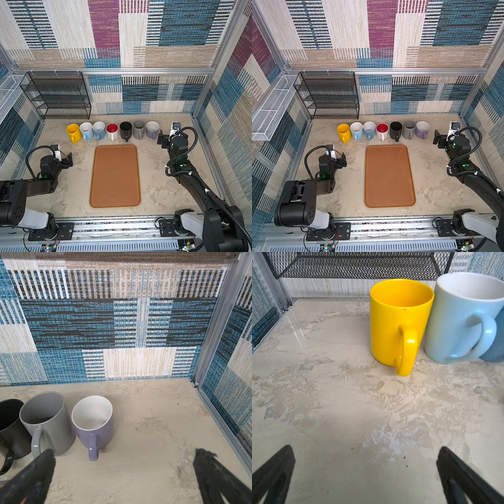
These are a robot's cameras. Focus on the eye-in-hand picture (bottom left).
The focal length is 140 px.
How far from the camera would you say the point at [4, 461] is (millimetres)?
~310 millimetres
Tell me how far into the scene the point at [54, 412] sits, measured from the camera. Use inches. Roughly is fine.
~13 inches
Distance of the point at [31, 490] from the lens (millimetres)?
~73 millimetres
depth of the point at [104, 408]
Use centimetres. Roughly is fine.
~35 centimetres
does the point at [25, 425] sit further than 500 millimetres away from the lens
No
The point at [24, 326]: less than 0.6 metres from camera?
Yes
